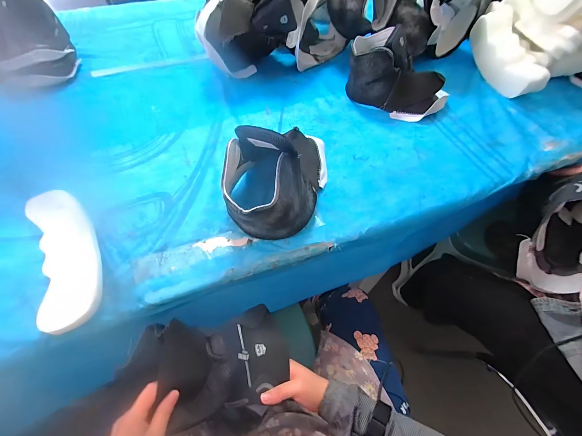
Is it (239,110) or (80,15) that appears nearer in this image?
(239,110)

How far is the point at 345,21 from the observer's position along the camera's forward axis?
734 mm

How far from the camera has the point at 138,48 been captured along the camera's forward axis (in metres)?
0.901

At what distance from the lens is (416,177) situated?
617 millimetres

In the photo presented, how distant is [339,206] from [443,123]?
399mm

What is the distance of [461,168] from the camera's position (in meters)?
0.626

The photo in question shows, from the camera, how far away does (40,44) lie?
77.1 centimetres

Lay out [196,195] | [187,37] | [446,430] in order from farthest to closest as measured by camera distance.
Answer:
[446,430], [187,37], [196,195]

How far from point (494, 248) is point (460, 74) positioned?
21.57 inches

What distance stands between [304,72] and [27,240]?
75.8 centimetres

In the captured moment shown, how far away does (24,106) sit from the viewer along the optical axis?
0.732 meters

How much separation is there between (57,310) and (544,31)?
118.8 cm

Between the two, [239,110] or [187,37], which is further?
[187,37]

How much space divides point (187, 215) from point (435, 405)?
1333 millimetres

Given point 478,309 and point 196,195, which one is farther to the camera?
point 478,309

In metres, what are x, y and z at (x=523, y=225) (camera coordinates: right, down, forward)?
(0.688, 0.023, 0.817)

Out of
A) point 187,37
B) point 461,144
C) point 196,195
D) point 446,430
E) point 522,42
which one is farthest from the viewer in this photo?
point 446,430

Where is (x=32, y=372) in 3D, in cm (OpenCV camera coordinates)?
(-40.8, 24.4, 43.6)

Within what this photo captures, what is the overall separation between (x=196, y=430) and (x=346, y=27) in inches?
39.87

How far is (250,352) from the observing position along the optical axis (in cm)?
43.5

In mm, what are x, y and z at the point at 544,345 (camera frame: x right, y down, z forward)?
(587, 295, 638)

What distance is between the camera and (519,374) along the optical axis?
2.249ft

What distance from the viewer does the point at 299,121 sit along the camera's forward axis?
698 millimetres
